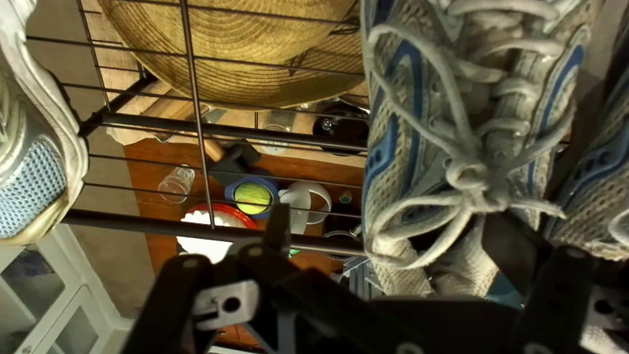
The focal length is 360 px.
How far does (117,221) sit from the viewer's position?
1.042 ft

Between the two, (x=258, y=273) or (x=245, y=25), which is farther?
(x=245, y=25)

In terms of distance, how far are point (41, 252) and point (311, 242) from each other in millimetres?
2097

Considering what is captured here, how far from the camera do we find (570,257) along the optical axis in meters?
0.112

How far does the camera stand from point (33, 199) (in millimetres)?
243

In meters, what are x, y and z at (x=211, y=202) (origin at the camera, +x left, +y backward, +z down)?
(0.089, -0.301, 0.020)

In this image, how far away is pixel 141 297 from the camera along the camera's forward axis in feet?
7.547

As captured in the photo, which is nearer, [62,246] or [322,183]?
[322,183]

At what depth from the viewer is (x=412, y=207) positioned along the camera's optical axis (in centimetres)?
17.2

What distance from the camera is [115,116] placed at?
45.2 cm

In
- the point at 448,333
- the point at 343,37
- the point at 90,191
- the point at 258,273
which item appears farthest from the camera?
the point at 90,191

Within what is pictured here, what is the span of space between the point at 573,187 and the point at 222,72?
0.328 metres

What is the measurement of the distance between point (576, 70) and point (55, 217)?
0.330m

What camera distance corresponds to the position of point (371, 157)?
0.190m

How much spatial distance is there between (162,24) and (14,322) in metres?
2.253

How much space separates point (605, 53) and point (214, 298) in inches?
8.26

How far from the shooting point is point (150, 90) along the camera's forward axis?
0.549 metres

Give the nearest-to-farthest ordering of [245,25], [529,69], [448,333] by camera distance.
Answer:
[448,333]
[529,69]
[245,25]

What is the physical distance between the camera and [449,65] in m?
0.150

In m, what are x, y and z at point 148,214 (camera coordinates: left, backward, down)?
(0.355, -0.758, 0.075)

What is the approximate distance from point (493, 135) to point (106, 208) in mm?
1986

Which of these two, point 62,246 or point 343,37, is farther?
point 62,246

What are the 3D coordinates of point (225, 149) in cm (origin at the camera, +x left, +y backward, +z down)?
(15.7, -62.0, -5.0)
